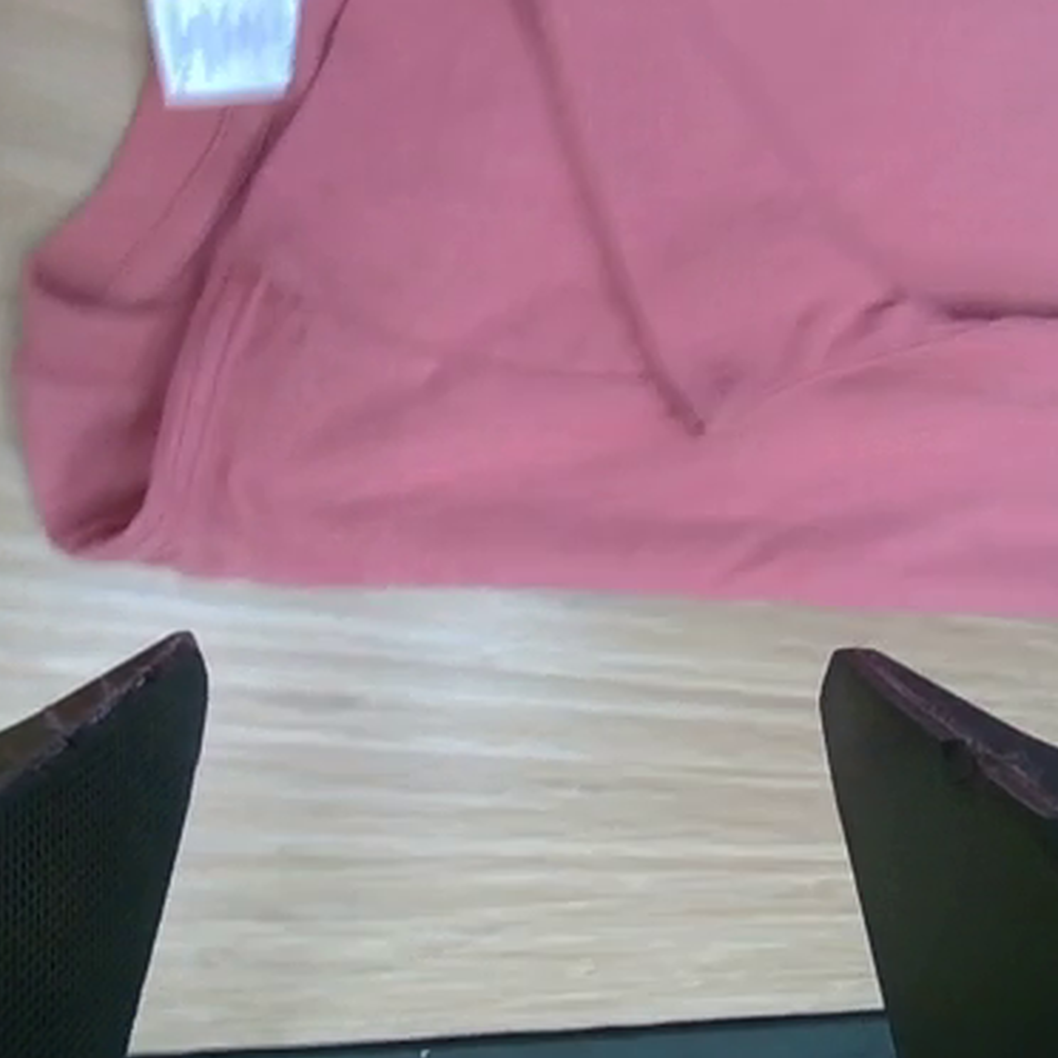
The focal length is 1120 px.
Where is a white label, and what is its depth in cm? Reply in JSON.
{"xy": [226, 29], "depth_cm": 25.9}
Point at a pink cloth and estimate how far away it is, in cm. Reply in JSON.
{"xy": [826, 217], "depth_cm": 34.8}
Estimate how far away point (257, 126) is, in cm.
27.6
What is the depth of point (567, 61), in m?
0.303
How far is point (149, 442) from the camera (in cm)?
28.1
